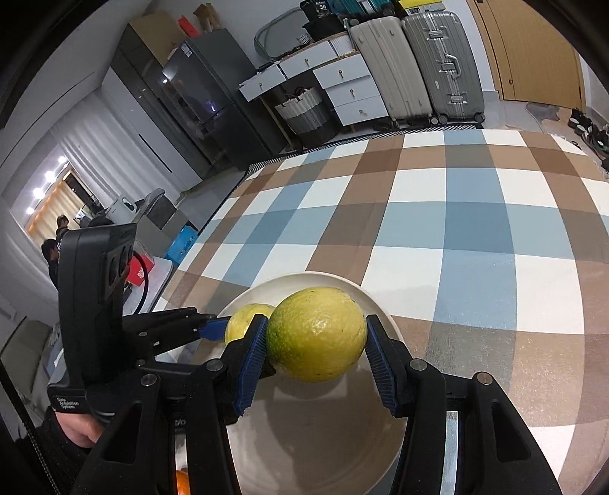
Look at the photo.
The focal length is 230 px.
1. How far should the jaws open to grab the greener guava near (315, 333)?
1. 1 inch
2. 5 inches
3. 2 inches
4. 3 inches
3
